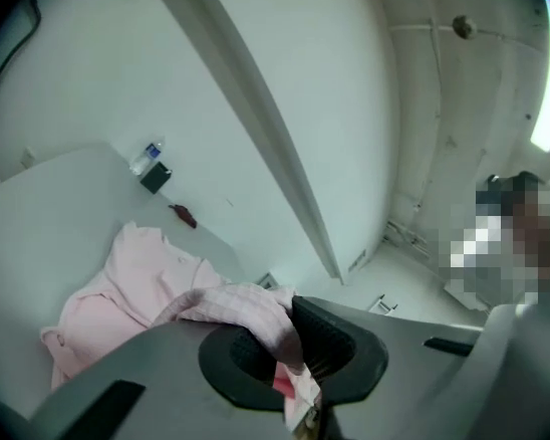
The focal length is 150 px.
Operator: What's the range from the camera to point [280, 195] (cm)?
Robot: About 109.7 cm.
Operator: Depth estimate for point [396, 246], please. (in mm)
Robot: About 2874 mm.
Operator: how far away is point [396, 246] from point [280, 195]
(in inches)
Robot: About 134.0 in.
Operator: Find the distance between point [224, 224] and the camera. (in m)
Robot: About 0.977 m.
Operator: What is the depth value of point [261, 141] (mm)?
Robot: About 829 mm.
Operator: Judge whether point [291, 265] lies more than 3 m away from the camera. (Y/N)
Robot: N.
